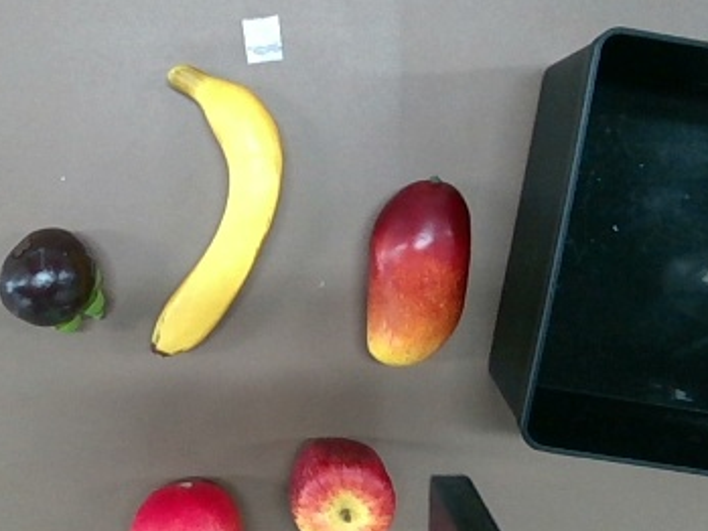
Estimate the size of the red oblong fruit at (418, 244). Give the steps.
True size: about 11.4 cm
Opposite edges: (418, 181), (418, 361)
Size in pixels = 361 - 181 = 180 px
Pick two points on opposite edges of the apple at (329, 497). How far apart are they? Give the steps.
True size: about 6.5 cm
Opposite edges: (291, 497), (394, 497)
Size in pixels = 394 - 291 = 103 px
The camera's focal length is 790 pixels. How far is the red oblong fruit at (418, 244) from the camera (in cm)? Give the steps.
Depth = focal length * true size / size in pixels = 790 * 11.4 / 180 = 50.0 cm
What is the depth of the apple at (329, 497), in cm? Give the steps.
Depth = focal length * true size / size in pixels = 790 * 6.5 / 103 = 49.9 cm
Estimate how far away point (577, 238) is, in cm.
53.3
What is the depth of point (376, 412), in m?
0.544
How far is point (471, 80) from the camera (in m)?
0.526
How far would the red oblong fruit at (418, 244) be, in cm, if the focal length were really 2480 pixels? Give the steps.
Depth = focal length * true size / size in pixels = 2480 * 11.4 / 180 = 157.1 cm
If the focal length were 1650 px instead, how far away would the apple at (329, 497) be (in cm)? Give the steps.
Depth = focal length * true size / size in pixels = 1650 * 6.5 / 103 = 104.1 cm
